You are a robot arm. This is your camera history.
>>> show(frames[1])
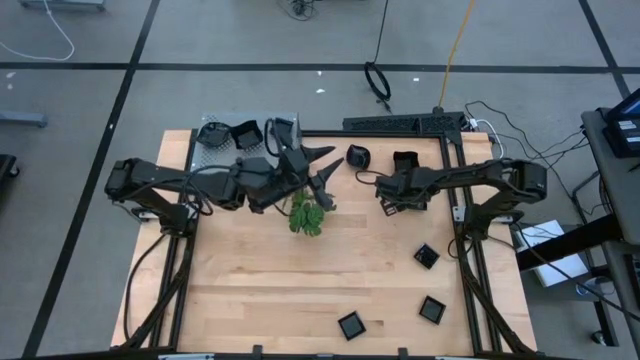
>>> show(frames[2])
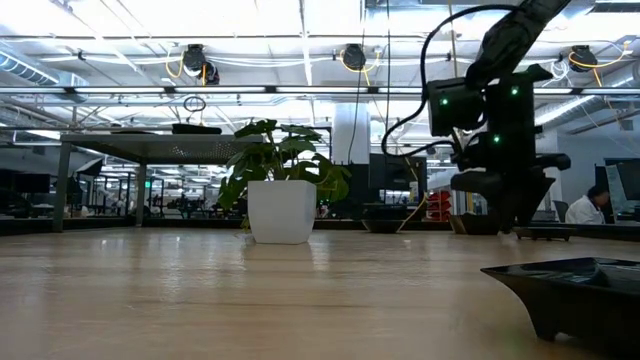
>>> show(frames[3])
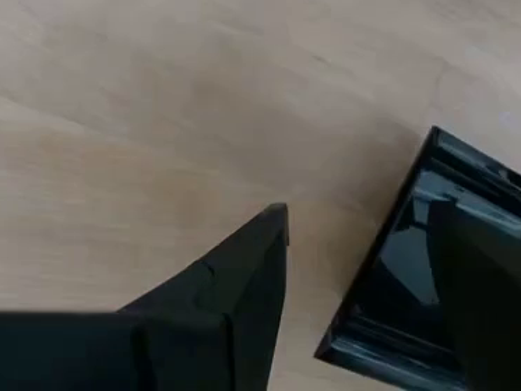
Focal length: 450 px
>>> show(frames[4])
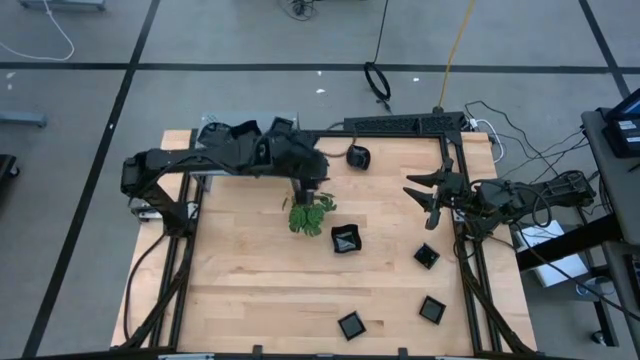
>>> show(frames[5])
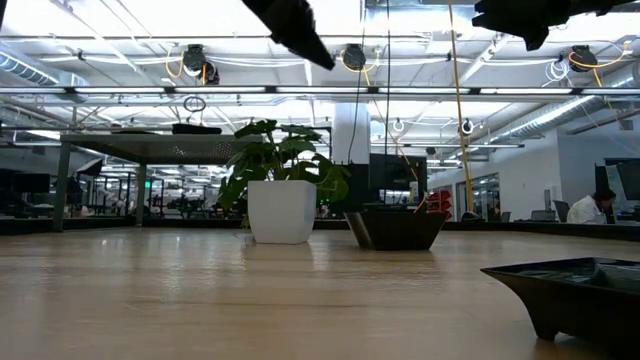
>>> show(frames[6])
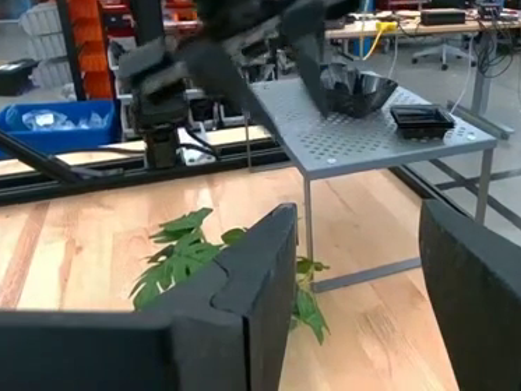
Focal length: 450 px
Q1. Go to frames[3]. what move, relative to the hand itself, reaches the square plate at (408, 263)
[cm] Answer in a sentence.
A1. The displacement from the fingertips to the square plate at (408, 263) in the end-effector frame is 1.8 centimetres to the right, 2.2 centimetres down and 1.3 centimetres forward.

